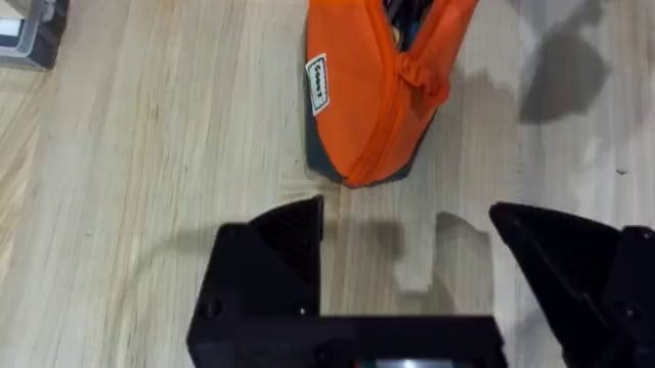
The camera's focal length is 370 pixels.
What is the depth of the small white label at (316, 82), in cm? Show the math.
Physical size ≈ 3.7 cm
Opposite edges: (315, 57), (319, 112)
Apparent size = √((319 - 315)² + (112 - 57)²) = 55 px
Distance = focal length · physical size / apparent size = 370 · 3.7 / 55 = 24.9 cm
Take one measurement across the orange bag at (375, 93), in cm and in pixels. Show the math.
Physical size ≈ 9.6 cm
Opposite edges: (306, 93), (447, 93)
Apparent size = 447 - 306 = 141 px
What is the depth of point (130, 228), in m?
0.273
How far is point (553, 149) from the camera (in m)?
0.299
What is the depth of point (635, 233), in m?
0.163
